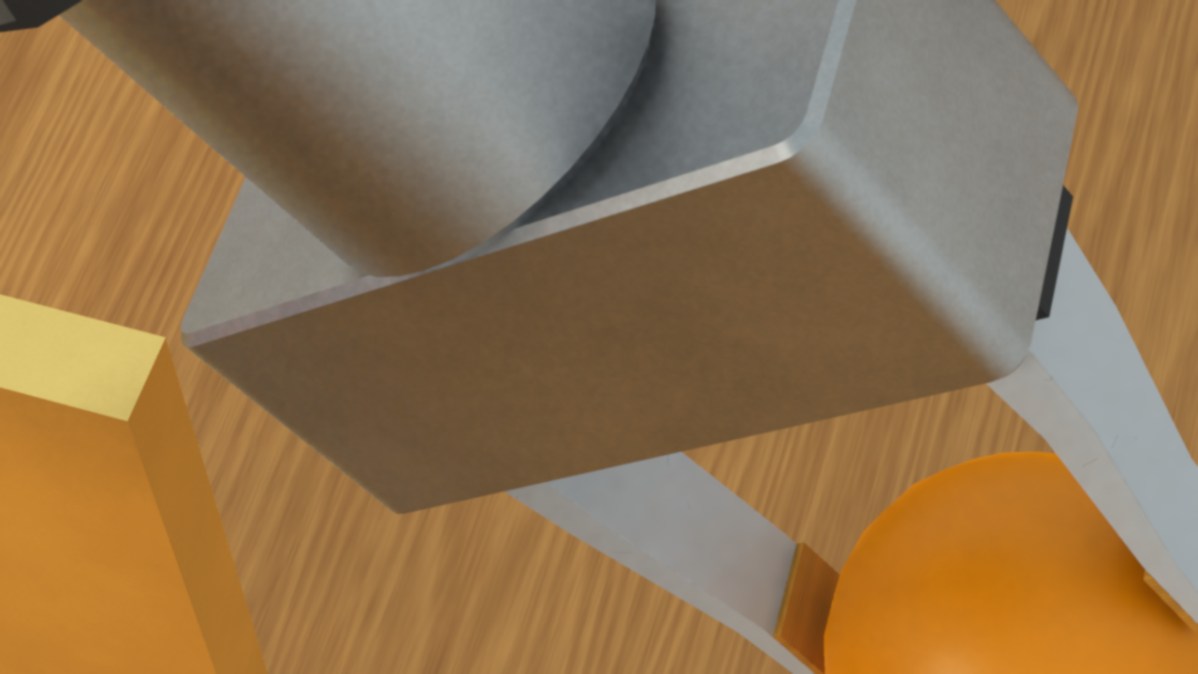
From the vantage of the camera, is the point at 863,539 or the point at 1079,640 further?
the point at 863,539

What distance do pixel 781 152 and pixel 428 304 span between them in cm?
7.3

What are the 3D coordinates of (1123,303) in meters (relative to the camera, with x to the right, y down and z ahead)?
(0.365, -0.023, 1.686)

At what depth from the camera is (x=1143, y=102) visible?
1776 millimetres

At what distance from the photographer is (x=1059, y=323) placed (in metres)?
0.370

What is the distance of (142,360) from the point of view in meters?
0.483

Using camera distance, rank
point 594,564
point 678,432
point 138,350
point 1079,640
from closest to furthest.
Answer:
point 678,432 < point 1079,640 < point 138,350 < point 594,564

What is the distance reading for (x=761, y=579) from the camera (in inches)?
18.22

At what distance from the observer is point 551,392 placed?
1.240 ft

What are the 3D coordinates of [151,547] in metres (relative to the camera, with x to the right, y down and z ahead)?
(-0.097, 0.046, 0.527)

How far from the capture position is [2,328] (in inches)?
19.17

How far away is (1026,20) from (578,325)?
150.9cm

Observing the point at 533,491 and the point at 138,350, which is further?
the point at 138,350

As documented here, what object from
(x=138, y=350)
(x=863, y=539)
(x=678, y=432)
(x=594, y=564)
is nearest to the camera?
(x=678, y=432)

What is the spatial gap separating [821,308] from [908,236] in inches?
0.77

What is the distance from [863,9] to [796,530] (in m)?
1.282

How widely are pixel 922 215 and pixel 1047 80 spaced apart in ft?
0.152

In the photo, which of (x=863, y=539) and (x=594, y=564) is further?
(x=594, y=564)

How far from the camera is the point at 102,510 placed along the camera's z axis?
51.8 cm

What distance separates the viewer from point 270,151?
338 mm

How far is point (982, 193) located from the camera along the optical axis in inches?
13.49

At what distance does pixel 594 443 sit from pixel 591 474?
5.4cm

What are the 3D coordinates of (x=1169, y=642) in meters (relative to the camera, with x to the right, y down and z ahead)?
(0.098, 0.053, 0.418)
